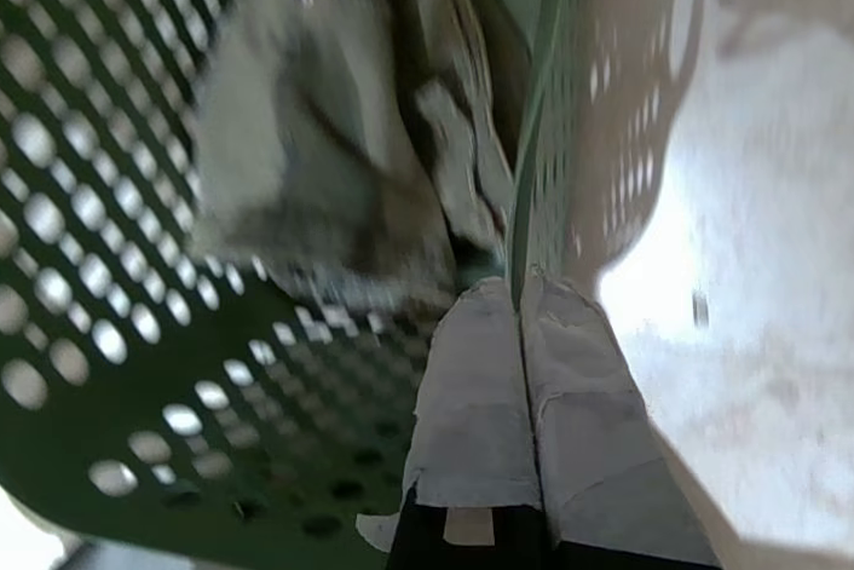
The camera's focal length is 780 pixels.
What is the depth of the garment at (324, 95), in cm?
48.4
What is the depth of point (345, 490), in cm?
37.6
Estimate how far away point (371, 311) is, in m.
0.556
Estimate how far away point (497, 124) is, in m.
0.519
